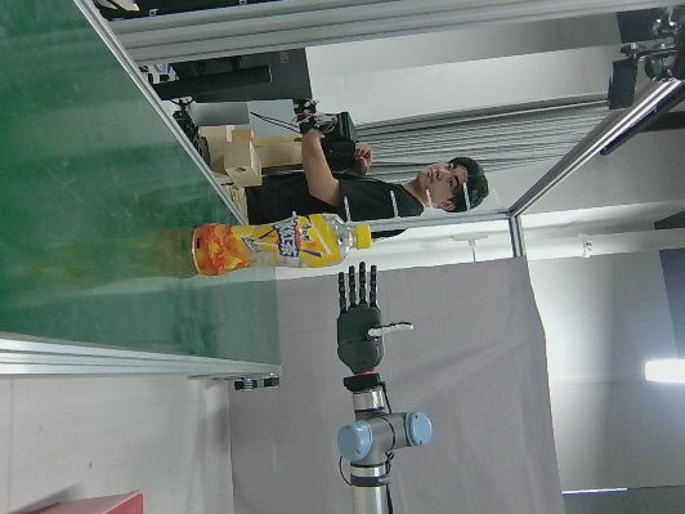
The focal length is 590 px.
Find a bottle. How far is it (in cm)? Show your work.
Position in the image: (317, 240)
Edges: (280, 222), (283, 265)
Apparent size = sqrt((283 - 280)**2 + (265 - 222)**2) = 43 px
Real size ~ 5.8 cm
Depth = focal length * real size / apparent size = 590 * 5.8 / 43 = 79.6 cm
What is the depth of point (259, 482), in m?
1.736
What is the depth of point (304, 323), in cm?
181.5
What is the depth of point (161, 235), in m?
0.598
